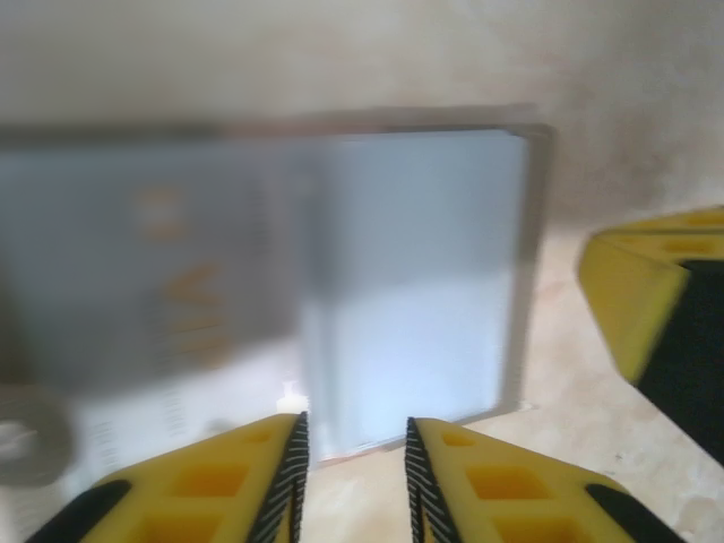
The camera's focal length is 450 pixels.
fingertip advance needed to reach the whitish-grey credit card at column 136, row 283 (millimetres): 27
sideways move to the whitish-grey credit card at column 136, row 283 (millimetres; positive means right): -54
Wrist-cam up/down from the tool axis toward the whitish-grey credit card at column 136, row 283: up
